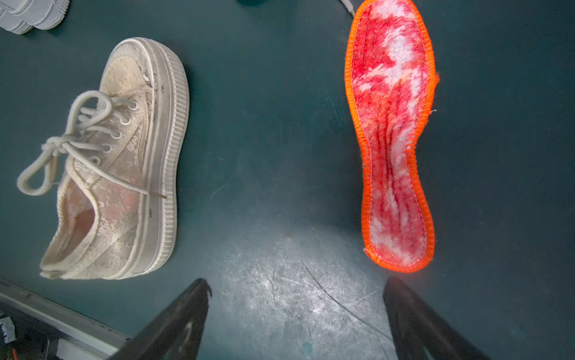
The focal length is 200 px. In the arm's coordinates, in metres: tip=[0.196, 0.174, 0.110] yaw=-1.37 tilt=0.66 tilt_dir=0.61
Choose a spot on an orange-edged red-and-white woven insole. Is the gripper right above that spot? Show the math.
Orange-edged red-and-white woven insole: pixel (392, 79)
Going straight down, the gripper lands at: (327, 249)
Error right in the image ≈ 0.062 m
Error up in the image ≈ 0.145 m
Image right, in the arm's axes = (cos(yaw), sin(yaw)) = (cos(-1.37), sin(-1.37)) = (0.199, -0.980)
Image up, in the arm's axes = (-sin(yaw), cos(yaw)) = (0.980, 0.199)
Move = error right · image right + error up · image up = 0.062 · (0.199, -0.980) + 0.145 · (0.980, 0.199) = (0.154, -0.032) m
New position = tip + move = (0.196, 0.174) + (0.154, -0.032) = (0.350, 0.142) m
Length of the move = √(0.154² + (-0.032)²) = 0.157 m
Lined up (within 0.02 m)? 0.157 ≥ 0.02, so no
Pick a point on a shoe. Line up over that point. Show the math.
Shoe: pixel (120, 140)
Going straight down, the gripper lands at: (327, 249)
Error right in the image ≈ -0.198 m
Error up in the image ≈ 0.097 m
Image right, in the arm's axes = (cos(yaw), sin(yaw)) = (cos(-1.37), sin(-1.37)) = (0.199, -0.980)
Image up, in the arm's axes = (-sin(yaw), cos(yaw)) = (0.980, 0.199)
Move = error right · image right + error up · image up = -0.198 · (0.199, -0.980) + 0.097 · (0.980, 0.199) = (0.056, 0.213) m
New position = tip + move = (0.196, 0.174) + (0.056, 0.213) = (0.252, 0.387) m
Length of the move = √(0.056² + 0.213²) = 0.220 m
Already lined up (within 0.02 m)? 0.220 ≥ 0.02, so no
